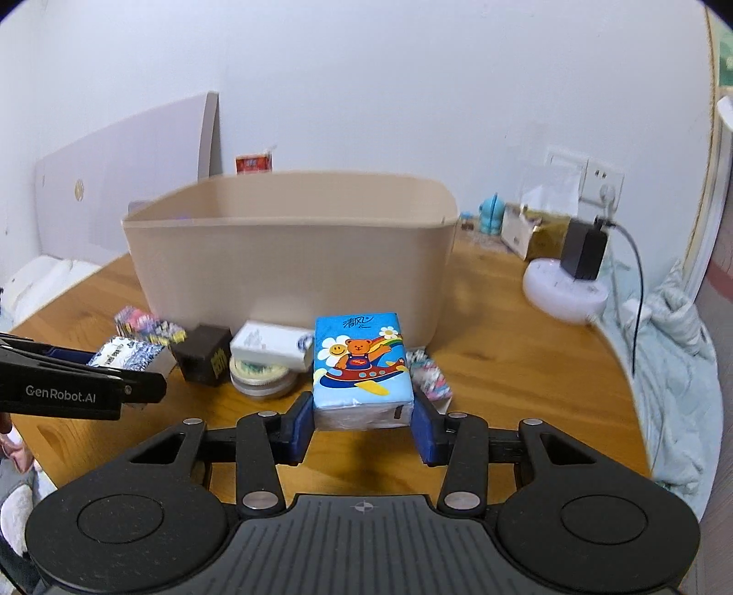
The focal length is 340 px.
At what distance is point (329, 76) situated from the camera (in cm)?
59.9

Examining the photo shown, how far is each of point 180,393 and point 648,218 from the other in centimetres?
84.7

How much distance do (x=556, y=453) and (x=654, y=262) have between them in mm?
778

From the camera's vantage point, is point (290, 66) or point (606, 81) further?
point (290, 66)

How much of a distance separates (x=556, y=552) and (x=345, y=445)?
0.182 m

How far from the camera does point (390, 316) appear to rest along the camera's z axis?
0.170m

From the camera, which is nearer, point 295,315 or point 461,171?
point 295,315

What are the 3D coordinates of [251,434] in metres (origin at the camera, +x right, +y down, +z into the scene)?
(-0.031, 0.030, 0.086)

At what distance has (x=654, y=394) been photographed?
1.117 feet

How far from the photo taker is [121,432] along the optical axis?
0.198 meters

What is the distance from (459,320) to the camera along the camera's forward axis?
0.337m

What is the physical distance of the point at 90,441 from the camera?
185 millimetres

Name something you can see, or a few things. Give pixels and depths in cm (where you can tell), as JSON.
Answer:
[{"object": "round wooden table", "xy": [526, 366], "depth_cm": 27.8}, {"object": "light-blue bear tissue pack", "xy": [360, 366], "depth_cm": 14.5}, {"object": "small Hello Kitty box", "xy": [428, 373], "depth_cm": 23.4}, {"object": "black charger", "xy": [572, 274], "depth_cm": 36.2}, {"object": "light cloth", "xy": [674, 347]}, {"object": "beige bin", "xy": [293, 256], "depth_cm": 22.1}]

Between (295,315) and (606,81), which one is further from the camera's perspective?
(606,81)

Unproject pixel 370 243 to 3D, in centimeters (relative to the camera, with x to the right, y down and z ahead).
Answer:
(0.3, -4.9, 21.2)

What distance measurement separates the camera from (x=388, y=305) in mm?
242

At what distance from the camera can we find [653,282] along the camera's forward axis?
22.27 inches

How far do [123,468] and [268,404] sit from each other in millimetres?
183
